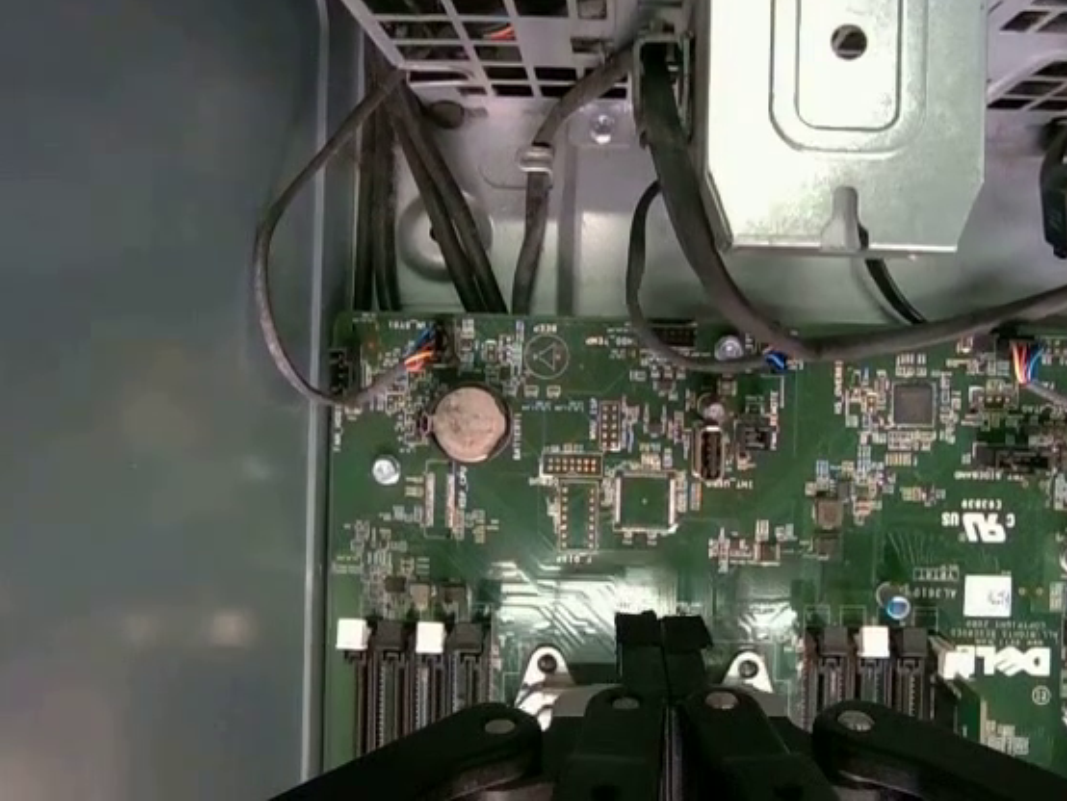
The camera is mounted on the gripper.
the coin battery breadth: 2.1 centimeters
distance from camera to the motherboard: 21.2 centimeters
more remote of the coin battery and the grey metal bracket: The coin battery
